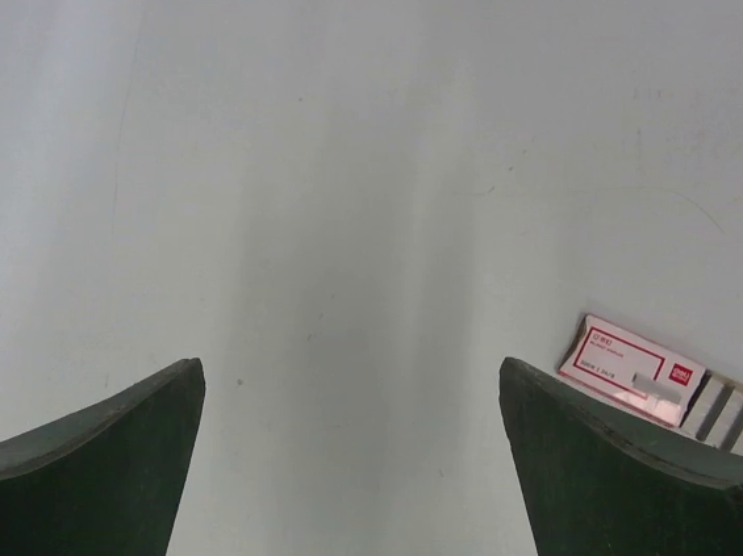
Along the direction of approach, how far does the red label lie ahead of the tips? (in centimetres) about 7.2cm
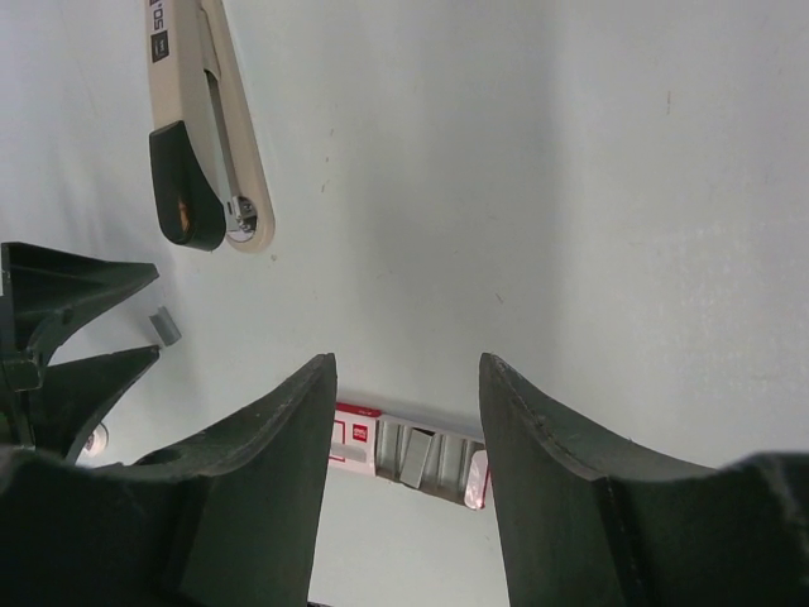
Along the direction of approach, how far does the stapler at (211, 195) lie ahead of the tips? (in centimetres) about 13.6cm
